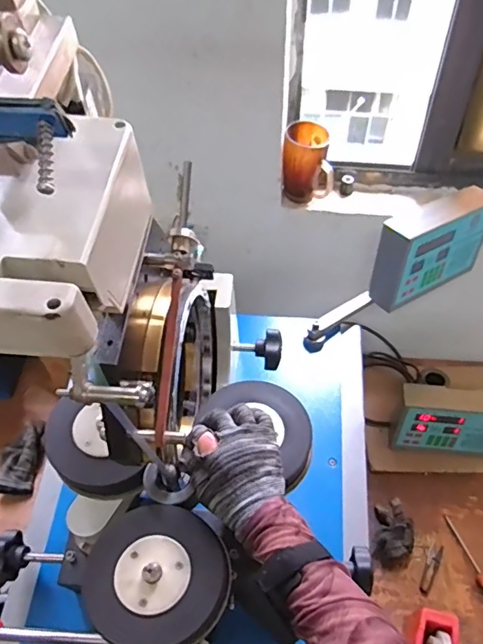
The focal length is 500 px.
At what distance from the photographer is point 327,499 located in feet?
2.334

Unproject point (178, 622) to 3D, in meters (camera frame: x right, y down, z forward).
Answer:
(-0.059, 0.276, 0.429)

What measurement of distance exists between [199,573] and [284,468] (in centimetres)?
13.5

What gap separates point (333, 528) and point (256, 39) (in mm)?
719

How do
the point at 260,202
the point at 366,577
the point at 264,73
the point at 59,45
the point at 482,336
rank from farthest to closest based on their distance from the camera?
the point at 482,336 → the point at 260,202 → the point at 264,73 → the point at 366,577 → the point at 59,45

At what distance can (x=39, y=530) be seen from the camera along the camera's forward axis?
2.290 ft

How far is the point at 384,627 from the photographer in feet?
1.149

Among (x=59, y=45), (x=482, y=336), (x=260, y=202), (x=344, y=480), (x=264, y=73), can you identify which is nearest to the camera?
(x=59, y=45)

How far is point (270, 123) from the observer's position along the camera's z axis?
855mm

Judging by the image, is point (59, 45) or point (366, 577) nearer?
point (59, 45)

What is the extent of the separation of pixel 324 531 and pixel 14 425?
27.38 inches

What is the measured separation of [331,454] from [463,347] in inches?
22.27

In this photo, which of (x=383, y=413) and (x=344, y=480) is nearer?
(x=344, y=480)

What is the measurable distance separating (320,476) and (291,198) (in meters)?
0.512

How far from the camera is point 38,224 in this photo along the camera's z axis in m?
0.245

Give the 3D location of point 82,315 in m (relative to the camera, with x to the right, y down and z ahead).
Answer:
(-0.069, -0.001, 0.226)

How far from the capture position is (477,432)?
92.7 cm

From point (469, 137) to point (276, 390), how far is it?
0.654m

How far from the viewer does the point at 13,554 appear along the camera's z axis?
2.043 ft

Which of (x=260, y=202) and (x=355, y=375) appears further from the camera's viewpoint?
(x=260, y=202)

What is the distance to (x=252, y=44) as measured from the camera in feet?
2.577

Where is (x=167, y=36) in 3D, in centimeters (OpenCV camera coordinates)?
(-10.2, -40.5, 78.9)

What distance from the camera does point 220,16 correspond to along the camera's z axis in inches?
30.25
